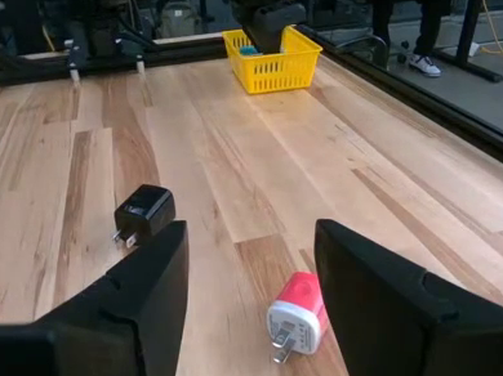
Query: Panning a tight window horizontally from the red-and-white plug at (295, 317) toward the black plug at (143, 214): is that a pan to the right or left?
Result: left
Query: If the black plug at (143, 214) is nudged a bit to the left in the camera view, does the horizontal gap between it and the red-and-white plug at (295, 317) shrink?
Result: no
